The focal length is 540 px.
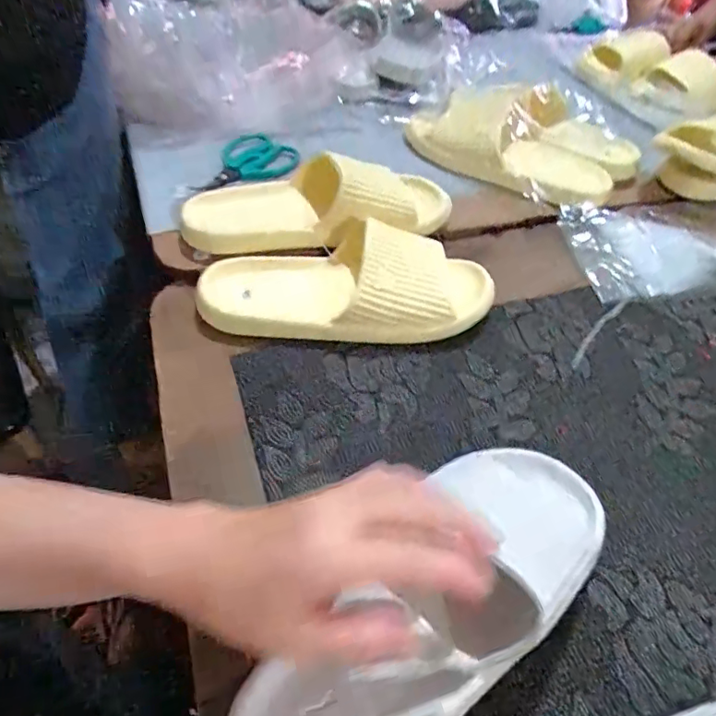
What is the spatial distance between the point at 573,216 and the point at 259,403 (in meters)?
0.412

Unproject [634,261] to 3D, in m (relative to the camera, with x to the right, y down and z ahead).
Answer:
(0.286, -0.100, 0.556)

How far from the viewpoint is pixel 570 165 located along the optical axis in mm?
662

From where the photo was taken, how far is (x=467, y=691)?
282 mm

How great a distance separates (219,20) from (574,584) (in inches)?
33.92

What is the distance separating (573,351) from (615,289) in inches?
3.99

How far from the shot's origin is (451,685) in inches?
11.22

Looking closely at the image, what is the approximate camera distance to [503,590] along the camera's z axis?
30.9cm

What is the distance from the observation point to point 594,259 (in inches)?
22.20

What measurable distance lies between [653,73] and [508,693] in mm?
904

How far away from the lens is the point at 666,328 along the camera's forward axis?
51.1 cm

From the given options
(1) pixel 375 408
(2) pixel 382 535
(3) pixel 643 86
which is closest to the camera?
(2) pixel 382 535

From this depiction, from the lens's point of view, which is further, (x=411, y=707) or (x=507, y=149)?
(x=507, y=149)

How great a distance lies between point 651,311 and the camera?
52.3 cm

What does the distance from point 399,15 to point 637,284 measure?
0.500 meters

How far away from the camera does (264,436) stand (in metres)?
0.402

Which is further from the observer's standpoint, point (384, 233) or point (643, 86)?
point (643, 86)

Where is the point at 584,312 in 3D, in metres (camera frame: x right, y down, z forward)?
(0.219, -0.044, 0.519)

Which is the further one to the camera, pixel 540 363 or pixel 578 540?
pixel 540 363

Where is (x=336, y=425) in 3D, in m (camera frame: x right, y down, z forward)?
(-0.017, 0.053, 0.419)

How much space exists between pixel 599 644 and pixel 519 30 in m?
1.017

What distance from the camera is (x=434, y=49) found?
2.614 feet

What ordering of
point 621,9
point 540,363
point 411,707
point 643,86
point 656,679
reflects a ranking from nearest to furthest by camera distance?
1. point 411,707
2. point 656,679
3. point 540,363
4. point 643,86
5. point 621,9
